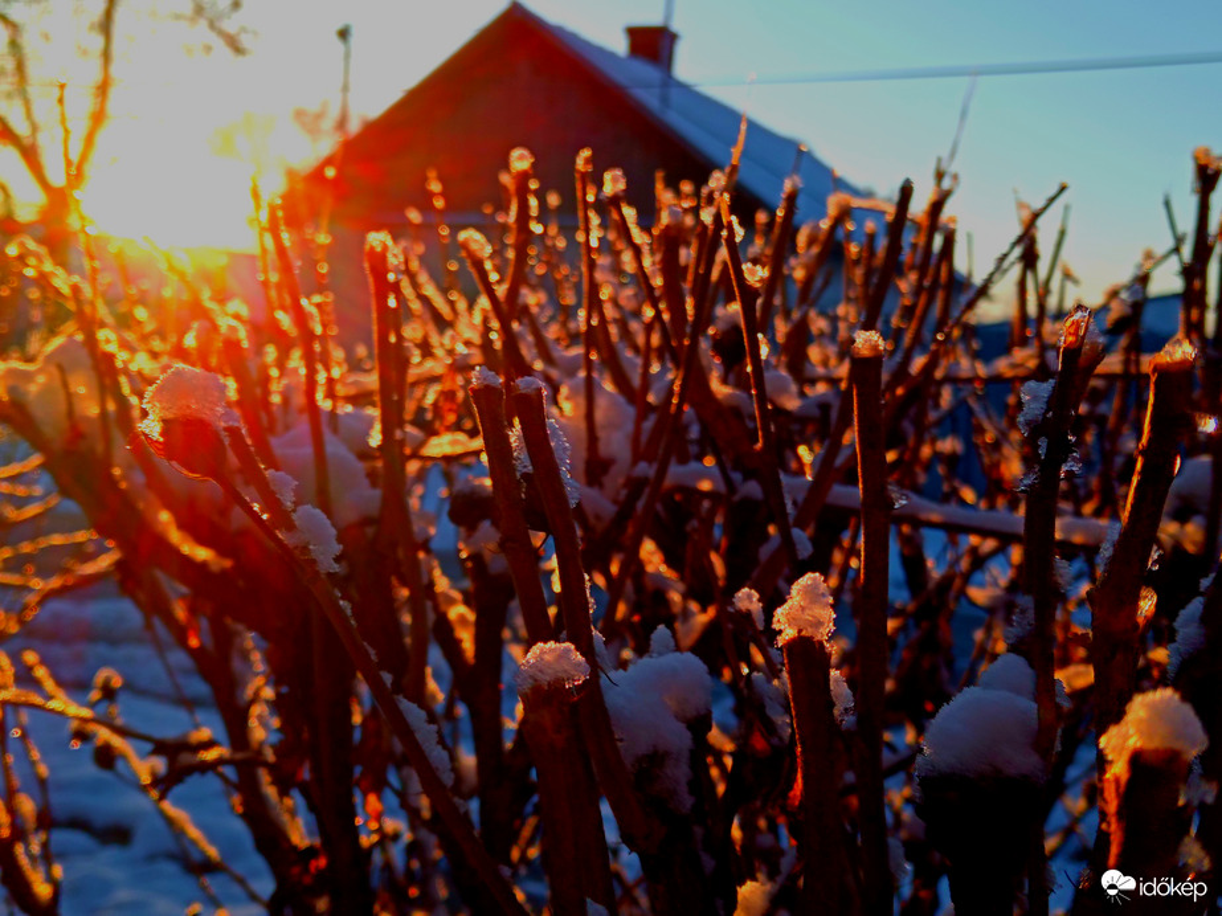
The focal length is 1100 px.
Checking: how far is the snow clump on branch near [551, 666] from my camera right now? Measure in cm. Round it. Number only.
27
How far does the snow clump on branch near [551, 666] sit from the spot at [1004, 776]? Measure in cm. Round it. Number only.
11
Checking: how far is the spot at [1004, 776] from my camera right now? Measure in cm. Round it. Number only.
26
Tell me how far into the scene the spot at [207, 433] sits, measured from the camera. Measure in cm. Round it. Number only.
29
